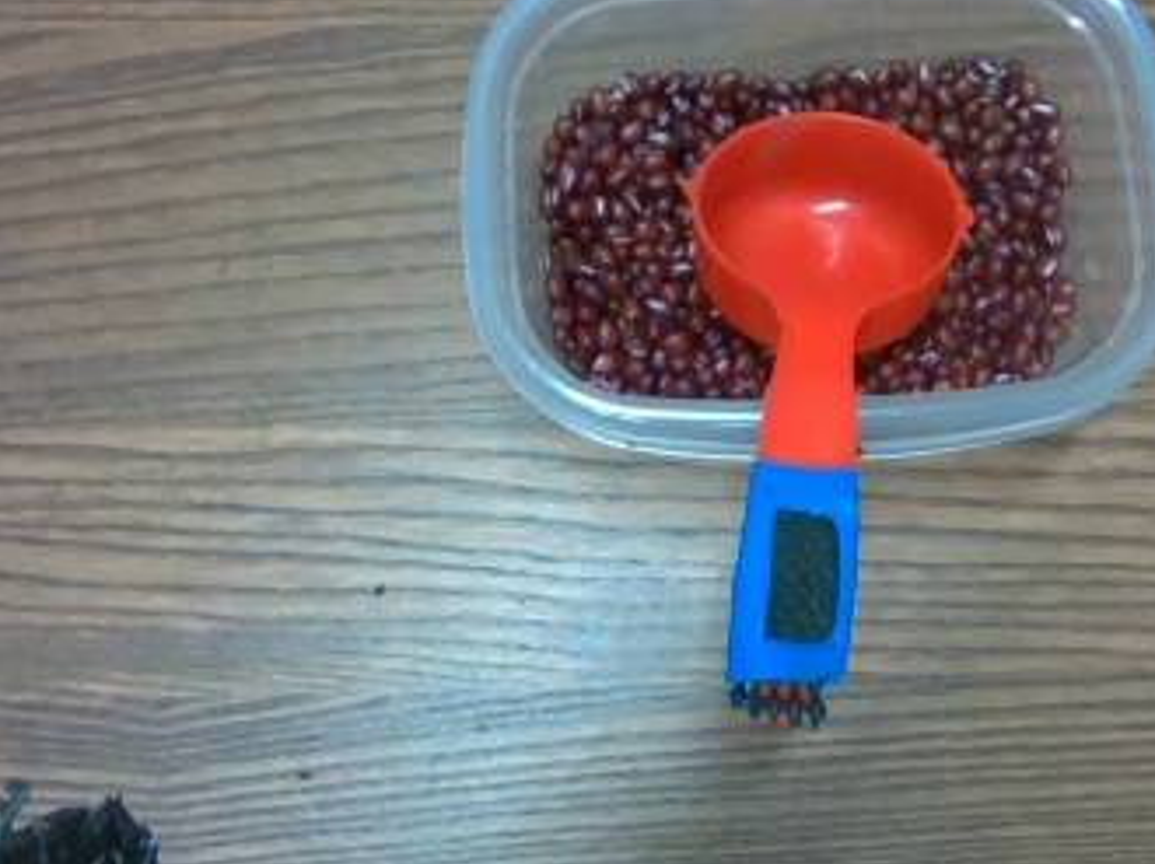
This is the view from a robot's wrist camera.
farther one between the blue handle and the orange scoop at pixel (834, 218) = orange scoop
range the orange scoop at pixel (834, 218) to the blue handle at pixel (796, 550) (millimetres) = 113
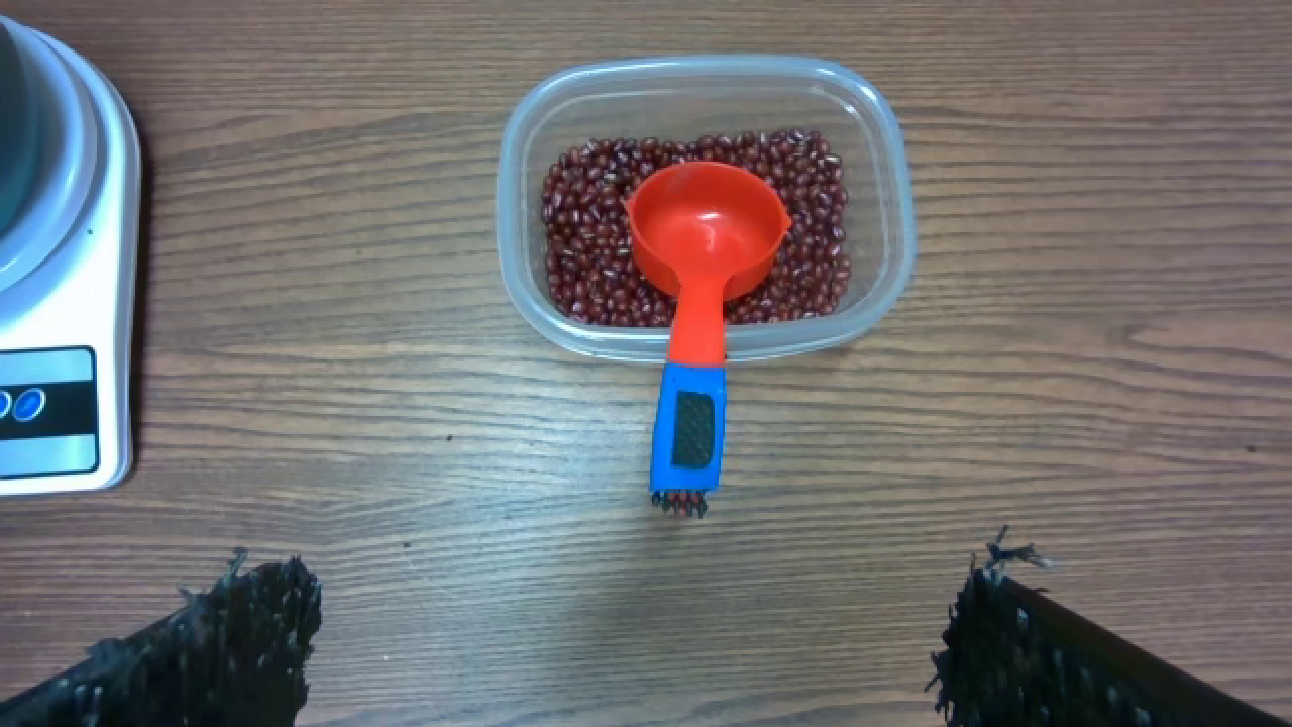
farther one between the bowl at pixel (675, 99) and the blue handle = bowl
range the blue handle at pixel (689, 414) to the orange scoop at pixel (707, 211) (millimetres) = 114
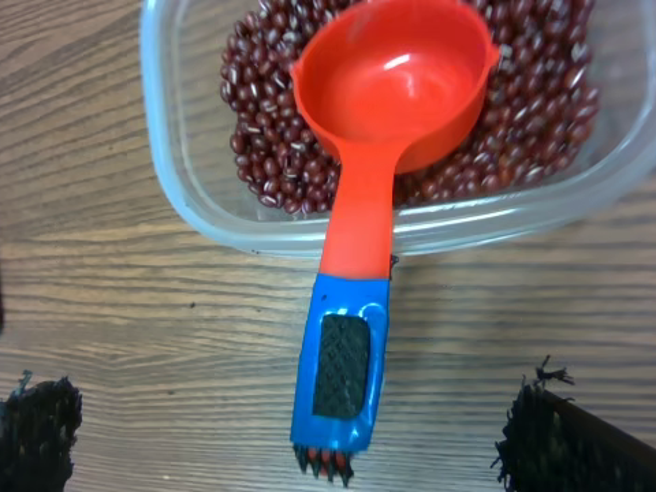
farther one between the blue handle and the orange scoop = orange scoop
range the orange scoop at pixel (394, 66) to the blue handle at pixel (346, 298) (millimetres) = 99
